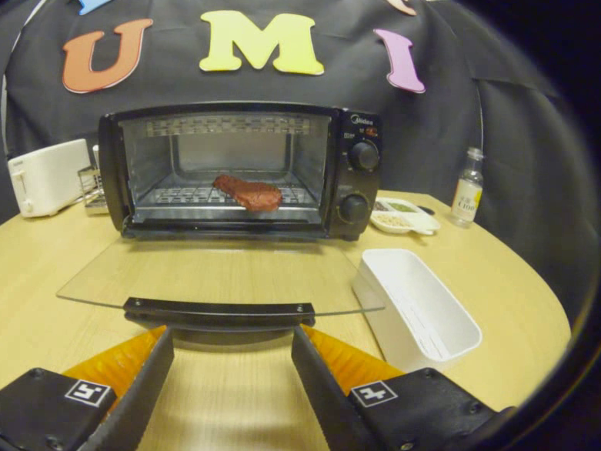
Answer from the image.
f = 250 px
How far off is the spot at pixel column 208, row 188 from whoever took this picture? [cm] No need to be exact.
38 centimeters
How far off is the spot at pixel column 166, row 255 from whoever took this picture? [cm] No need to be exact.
27 centimeters
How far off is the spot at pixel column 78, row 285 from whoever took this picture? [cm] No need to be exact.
18 centimeters
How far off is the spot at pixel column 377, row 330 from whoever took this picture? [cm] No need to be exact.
19 centimeters
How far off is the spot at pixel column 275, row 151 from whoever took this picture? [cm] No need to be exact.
49 centimeters
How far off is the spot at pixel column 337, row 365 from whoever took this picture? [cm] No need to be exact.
10 centimeters
